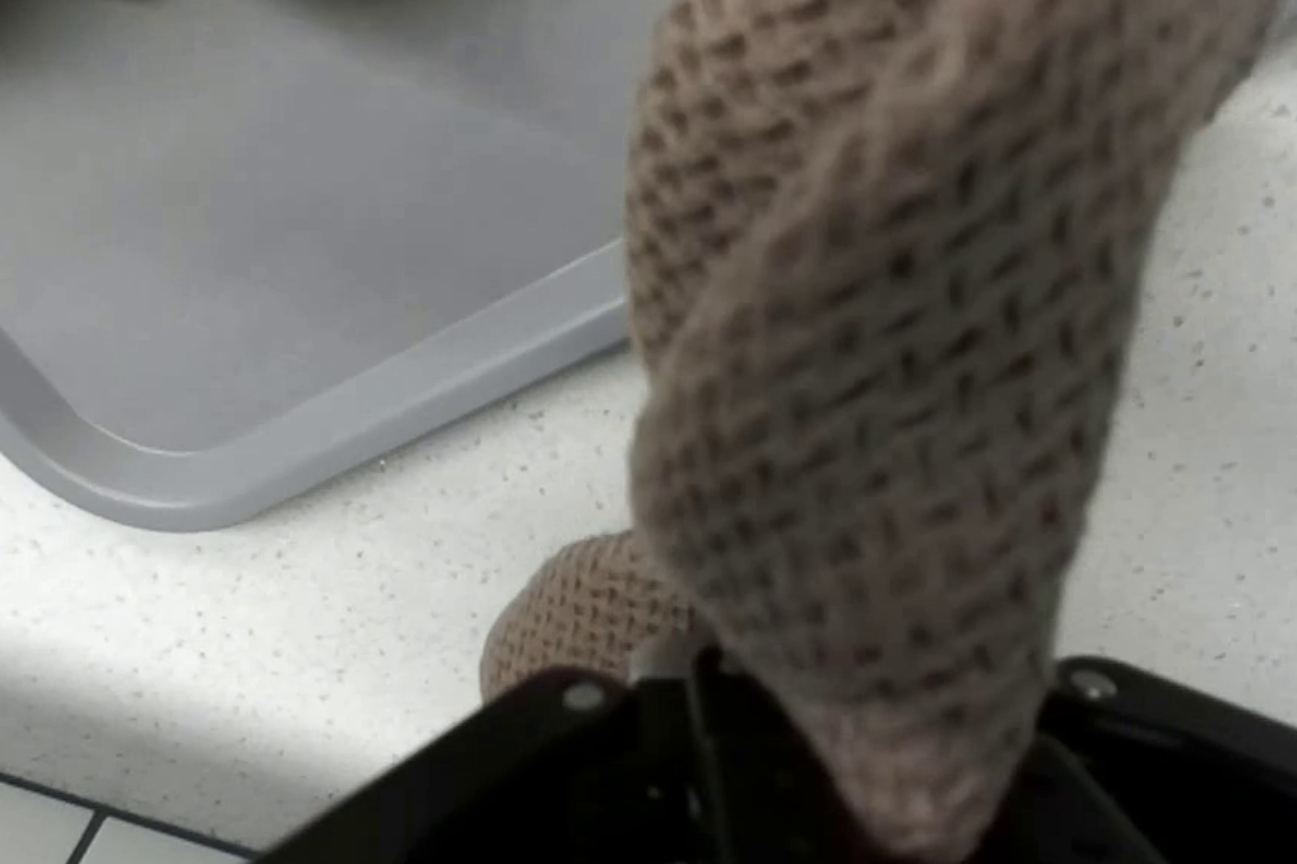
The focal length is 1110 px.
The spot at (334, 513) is 0.0 in above the countertop.
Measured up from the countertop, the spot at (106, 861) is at 0.8 in.
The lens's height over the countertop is 11.1 in.
